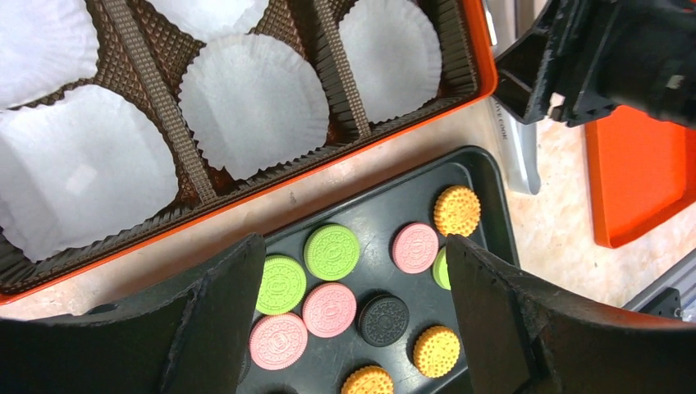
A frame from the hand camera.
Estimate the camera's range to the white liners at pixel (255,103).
roughly 237 mm
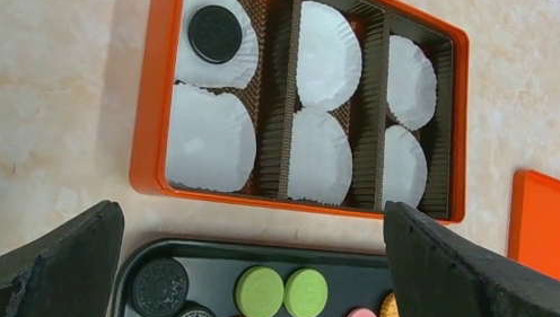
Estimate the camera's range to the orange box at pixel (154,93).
roughly 339 mm
